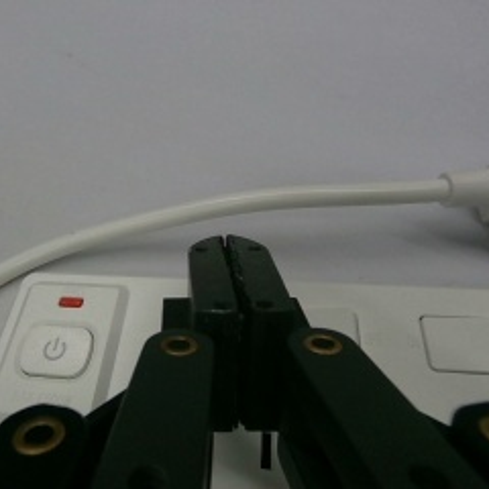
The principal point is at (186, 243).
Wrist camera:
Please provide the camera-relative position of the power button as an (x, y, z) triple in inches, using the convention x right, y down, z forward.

(-1.3, 1.0, 4.3)

